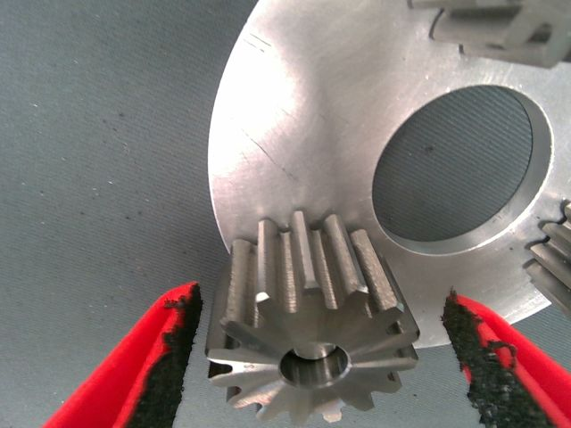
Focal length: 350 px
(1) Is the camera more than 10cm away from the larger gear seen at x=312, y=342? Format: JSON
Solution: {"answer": false}
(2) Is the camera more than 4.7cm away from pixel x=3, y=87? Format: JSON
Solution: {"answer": true}
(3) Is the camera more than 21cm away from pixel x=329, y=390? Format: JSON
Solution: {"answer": false}
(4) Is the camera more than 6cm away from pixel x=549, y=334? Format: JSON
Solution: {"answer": true}
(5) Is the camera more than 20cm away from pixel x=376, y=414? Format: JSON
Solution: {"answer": false}
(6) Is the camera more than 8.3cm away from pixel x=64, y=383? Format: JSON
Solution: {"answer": true}
